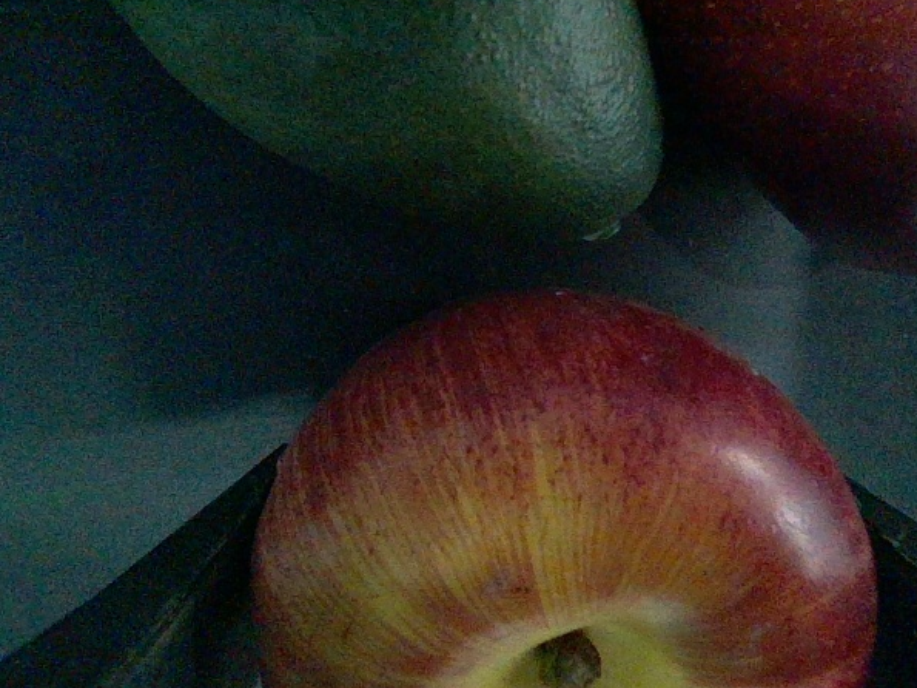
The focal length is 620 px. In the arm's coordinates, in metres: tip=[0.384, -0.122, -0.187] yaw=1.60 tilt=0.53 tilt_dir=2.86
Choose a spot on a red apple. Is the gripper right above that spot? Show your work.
Red apple: at (555, 482)
Where the gripper would land: (541, 470)
Offset right in the image ≈ -0.009 m, after correcting for the viewing angle (in raw pixels, the point is right of the landing spot)
Offset up in the image ≈ 0.008 m
Image right, in the arm's axes = (cos(yaw), sin(yaw)) = (cos(1.60), sin(1.60)) = (-0.029, 1.000)
Image up, in the arm's axes = (-sin(yaw), cos(yaw)) = (-1.000, -0.029)
Move = offset right × image right + offset up × image up = -0.009 × (-0.029, 1.000) + 0.008 × (-1.000, -0.029) = (-0.008, -0.009) m
New position = tip + move = (0.384, -0.122) + (-0.008, -0.009) = (0.376, -0.131) m
Length of the move = √((-0.008)² + (-0.009)²) = 0.012 m
Lined up (within 0.02 m)? 0.012 < 0.02, so yes
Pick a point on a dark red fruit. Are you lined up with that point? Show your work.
Dark red fruit: at (833, 94)
Where the gripper would land: (541, 470)
Offset right in the image ≈ 0.030 m
Offset up in the image ≈ 0.053 m
Image right, in the arm's axes = (cos(yaw), sin(yaw)) = (cos(1.60), sin(1.60)) = (-0.029, 1.000)
Image up, in the arm's axes = (-sin(yaw), cos(yaw)) = (-1.000, -0.029)
Move = offset right × image right + offset up × image up = 0.030 × (-0.029, 1.000) + 0.053 × (-1.000, -0.029) = (-0.054, 0.028) m
New position = tip + move = (0.384, -0.122) + (-0.054, 0.028) = (0.330, -0.094) m
Length of the move = √((-0.054)² + 0.028²) = 0.061 m
Lined up (within 0.02 m)? 0.061 ≥ 0.02, so no
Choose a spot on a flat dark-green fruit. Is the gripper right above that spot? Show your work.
Flat dark-green fruit: at (418, 80)
Where the gripper would land: (541, 470)
Offset right in the image ≈ -0.023 m
Offset up in the image ≈ 0.050 m
Image right, in the arm's axes = (cos(yaw), sin(yaw)) = (cos(1.60), sin(1.60)) = (-0.029, 1.000)
Image up, in the arm's axes = (-sin(yaw), cos(yaw)) = (-1.000, -0.029)
Move = offset right × image right + offset up × image up = -0.023 × (-0.029, 1.000) + 0.050 × (-1.000, -0.029) = (-0.049, -0.024) m
New position = tip + move = (0.384, -0.122) + (-0.049, -0.024) = (0.335, -0.146) m
Length of the move = √((-0.049)² + (-0.024)²) = 0.055 m
Lined up (within 0.02 m)? 0.055 ≥ 0.02, so no
